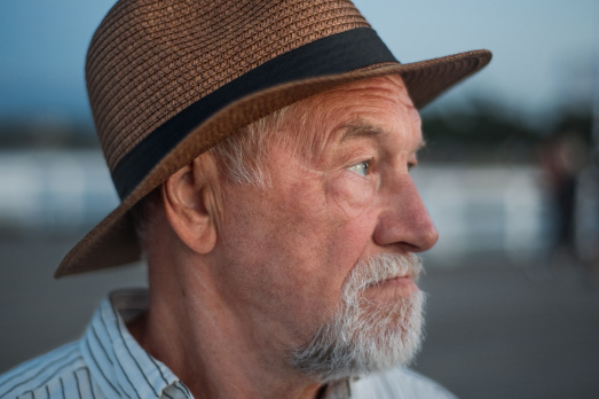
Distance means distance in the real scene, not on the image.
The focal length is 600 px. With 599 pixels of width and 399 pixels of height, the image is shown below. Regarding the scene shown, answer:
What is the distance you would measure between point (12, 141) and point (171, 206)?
14.9m

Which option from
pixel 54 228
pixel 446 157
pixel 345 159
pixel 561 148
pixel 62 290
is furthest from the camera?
pixel 446 157

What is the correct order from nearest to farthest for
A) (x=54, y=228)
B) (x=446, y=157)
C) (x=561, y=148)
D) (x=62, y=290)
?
(x=62, y=290) < (x=561, y=148) < (x=54, y=228) < (x=446, y=157)

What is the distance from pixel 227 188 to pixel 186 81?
292 millimetres

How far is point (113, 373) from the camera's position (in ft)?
5.22

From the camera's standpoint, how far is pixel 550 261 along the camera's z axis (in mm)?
11100

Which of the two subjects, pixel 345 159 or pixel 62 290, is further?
pixel 62 290

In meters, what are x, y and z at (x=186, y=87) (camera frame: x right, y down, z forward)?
(-0.28, -0.28, 1.47)

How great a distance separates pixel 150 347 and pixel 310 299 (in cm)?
56

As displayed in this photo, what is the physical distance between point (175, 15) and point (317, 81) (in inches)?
18.9

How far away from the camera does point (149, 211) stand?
1.74m

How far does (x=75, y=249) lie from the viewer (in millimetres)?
1581

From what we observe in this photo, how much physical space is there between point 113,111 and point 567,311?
26.1 ft

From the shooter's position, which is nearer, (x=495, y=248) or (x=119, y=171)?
(x=119, y=171)

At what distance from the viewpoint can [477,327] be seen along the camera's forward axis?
7300 mm

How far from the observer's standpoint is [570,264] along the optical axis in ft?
35.2

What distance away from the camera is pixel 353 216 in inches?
59.6

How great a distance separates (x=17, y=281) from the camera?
8.58 m

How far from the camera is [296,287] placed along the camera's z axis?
1490mm

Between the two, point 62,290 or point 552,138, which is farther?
point 552,138

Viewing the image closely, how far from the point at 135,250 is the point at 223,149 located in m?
0.69

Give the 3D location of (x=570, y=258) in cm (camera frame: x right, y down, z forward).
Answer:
(478, 104, 1071)

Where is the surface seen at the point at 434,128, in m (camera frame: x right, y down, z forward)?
(6.52, -3.40, 29.07)
